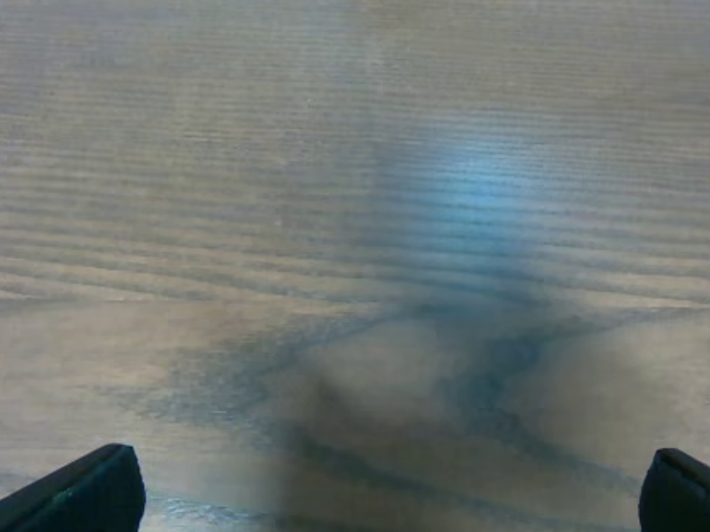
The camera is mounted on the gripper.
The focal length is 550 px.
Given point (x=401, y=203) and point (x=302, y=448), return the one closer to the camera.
Point (x=302, y=448)

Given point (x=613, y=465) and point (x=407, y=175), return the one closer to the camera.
Point (x=613, y=465)

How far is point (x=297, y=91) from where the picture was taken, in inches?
10.2 in

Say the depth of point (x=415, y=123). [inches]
9.8 in

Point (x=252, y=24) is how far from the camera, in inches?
11.0 in

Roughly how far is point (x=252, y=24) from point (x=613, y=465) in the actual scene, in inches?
10.1 in

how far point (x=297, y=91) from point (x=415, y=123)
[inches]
2.3 in

